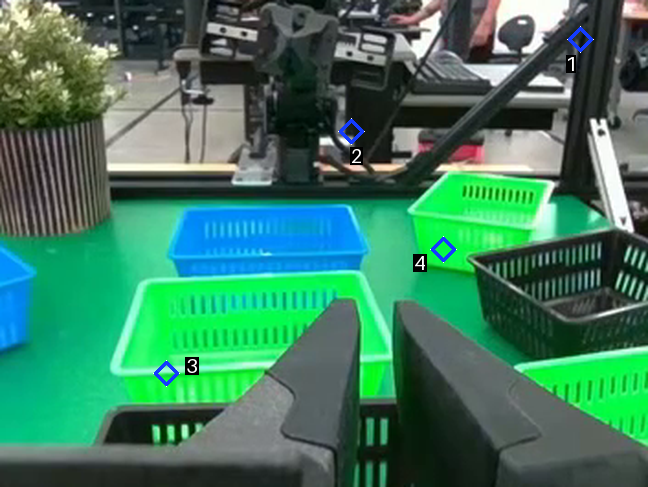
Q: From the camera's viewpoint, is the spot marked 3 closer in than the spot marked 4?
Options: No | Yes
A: Yes
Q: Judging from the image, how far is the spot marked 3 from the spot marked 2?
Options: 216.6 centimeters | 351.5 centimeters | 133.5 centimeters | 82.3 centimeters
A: 82.3 centimeters
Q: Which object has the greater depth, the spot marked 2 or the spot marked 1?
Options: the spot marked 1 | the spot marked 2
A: the spot marked 2
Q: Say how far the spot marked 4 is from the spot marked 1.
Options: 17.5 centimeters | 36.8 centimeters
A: 36.8 centimeters
